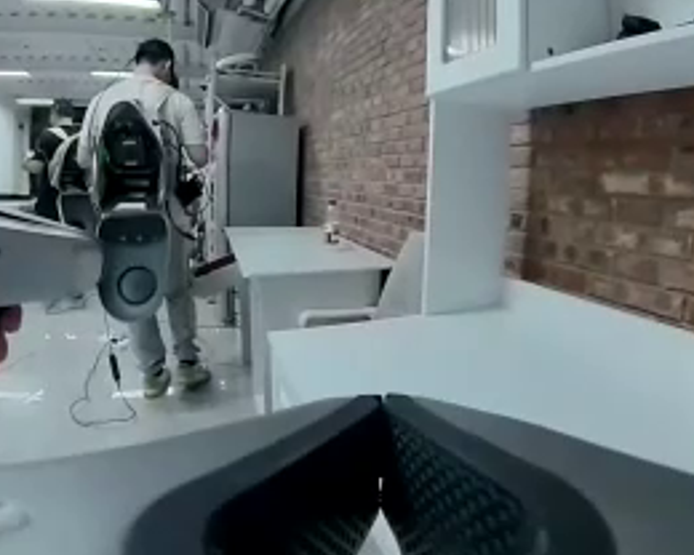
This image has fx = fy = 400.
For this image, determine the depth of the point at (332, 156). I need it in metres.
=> 2.35
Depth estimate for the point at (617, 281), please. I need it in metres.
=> 0.76
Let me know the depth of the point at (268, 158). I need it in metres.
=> 2.75
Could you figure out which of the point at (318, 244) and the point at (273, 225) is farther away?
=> point at (273, 225)
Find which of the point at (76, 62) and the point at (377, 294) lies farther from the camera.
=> point at (76, 62)
